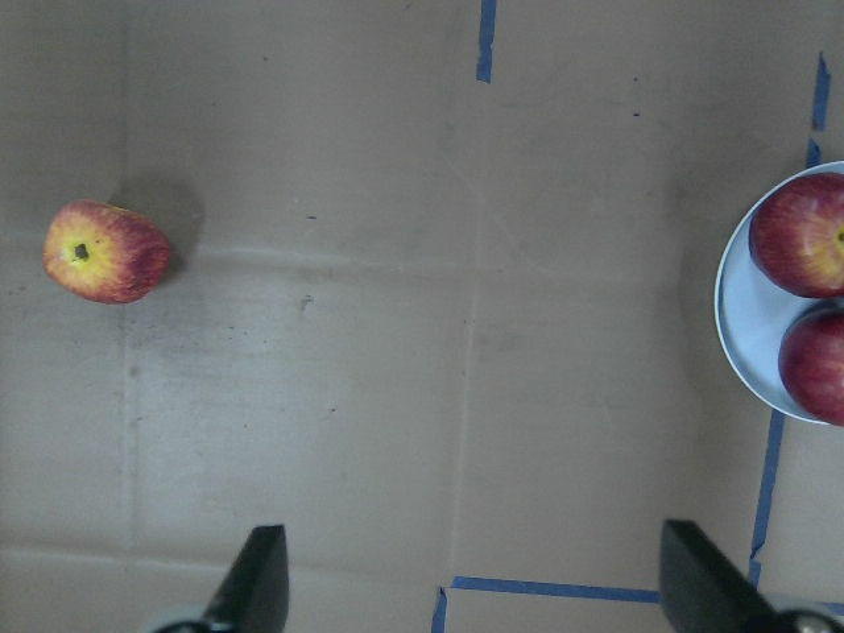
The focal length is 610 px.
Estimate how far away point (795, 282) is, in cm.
38.5
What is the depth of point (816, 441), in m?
0.452
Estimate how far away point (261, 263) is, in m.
0.440
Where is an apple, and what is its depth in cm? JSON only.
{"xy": [107, 253], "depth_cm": 38.0}
